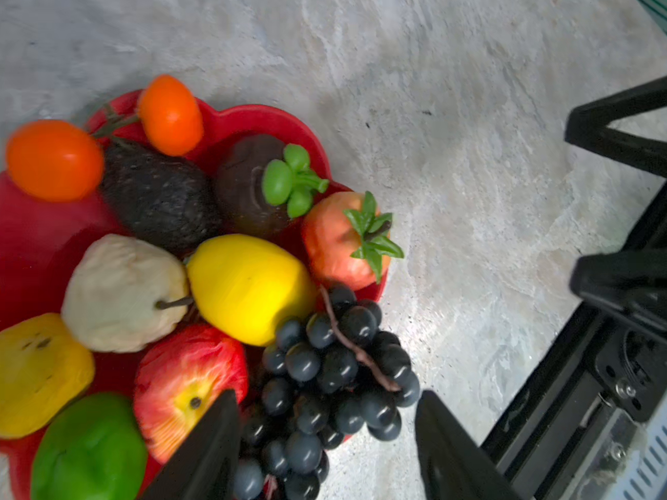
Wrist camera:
Horizontally speaking, is the yellow lemon at pixel [252, 287] right of the tool tip? No
offset fingertips→the orange at pixel [170, 117], gripper frame, all three axes
Tell me briefly. Go 3.6 inches left, 1.6 inches up and 5.4 inches forward.
How far to go forward till I'm level with the red fruit bowl at pixel [30, 238]? Tell me briefly. It's 4.6 inches.
How far must I push the gripper forward so the fingertips line up with the yellow lemon at pixel [252, 287]? Tell me briefly. About 3.8 inches.
